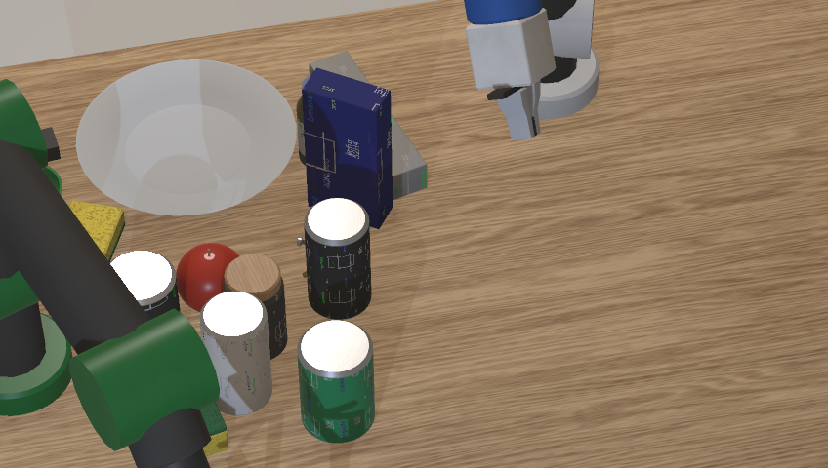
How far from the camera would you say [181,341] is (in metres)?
2.195

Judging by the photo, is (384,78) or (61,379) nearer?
(61,379)

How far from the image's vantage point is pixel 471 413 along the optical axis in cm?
257.7

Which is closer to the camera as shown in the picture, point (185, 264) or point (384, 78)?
point (185, 264)

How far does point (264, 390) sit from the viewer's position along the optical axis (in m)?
2.564

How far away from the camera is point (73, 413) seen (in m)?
2.580

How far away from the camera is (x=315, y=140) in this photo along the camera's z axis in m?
2.689

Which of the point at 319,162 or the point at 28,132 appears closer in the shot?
the point at 28,132

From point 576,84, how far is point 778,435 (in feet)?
1.647

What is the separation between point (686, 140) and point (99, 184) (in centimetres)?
64.5

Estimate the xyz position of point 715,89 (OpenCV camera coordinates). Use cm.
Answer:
(33.9, -16.3, 289.0)

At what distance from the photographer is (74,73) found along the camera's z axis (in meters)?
2.914

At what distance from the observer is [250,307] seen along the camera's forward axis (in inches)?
98.93

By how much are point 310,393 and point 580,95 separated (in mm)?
541

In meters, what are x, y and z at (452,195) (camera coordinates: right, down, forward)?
(0.042, -0.042, 2.781)

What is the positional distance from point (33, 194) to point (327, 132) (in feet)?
1.518

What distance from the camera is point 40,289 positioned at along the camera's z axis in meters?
2.257
